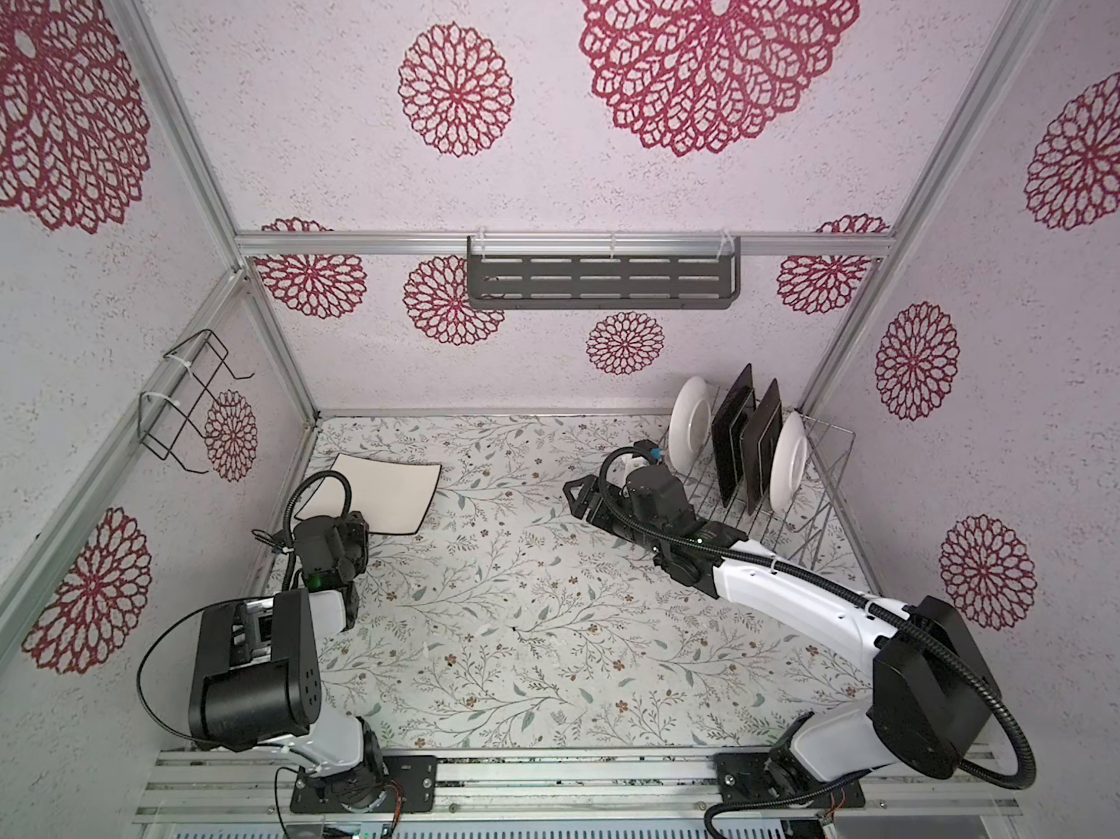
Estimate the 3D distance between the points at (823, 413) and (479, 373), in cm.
81.3
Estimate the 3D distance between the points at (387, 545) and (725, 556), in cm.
66.1
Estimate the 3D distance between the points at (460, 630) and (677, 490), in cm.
48.2
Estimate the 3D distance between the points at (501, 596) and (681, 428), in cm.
46.8
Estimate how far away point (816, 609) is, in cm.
50.2
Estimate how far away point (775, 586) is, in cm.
53.8
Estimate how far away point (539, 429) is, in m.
1.210
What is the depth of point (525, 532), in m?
1.035
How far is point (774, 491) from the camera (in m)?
0.963
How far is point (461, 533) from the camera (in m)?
1.034
